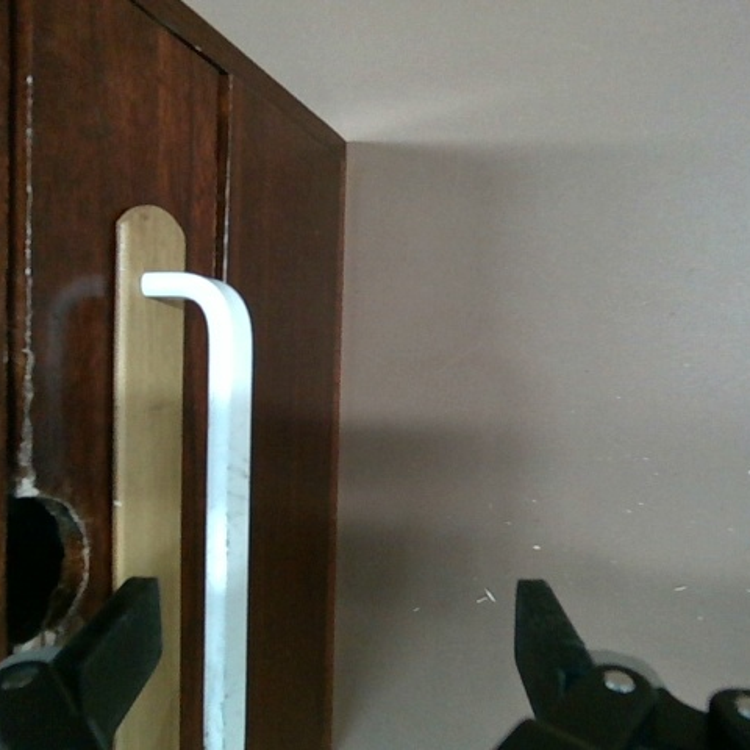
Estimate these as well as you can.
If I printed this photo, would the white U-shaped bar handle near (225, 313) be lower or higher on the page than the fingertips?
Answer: Higher
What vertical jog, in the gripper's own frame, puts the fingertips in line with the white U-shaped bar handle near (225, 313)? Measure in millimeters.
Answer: 81 mm up
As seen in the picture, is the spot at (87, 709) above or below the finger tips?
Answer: Below
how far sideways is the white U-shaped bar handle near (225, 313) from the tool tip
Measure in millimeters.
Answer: 33 mm left
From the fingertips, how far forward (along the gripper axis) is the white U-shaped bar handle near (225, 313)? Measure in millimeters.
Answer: Roughly 17 mm
